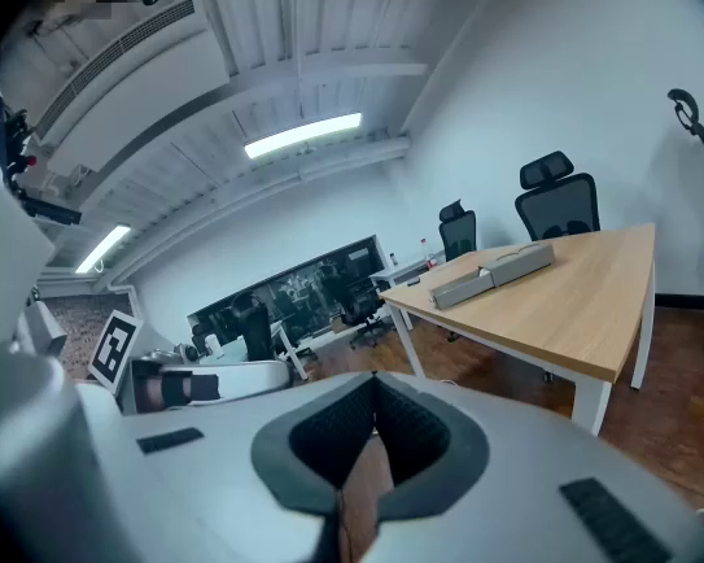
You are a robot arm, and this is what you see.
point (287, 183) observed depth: 2.56 m.
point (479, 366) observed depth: 1.17 m.
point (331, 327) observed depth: 3.33 m.
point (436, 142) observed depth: 2.01 m.
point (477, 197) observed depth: 1.83 m.
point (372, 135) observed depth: 2.89 m.
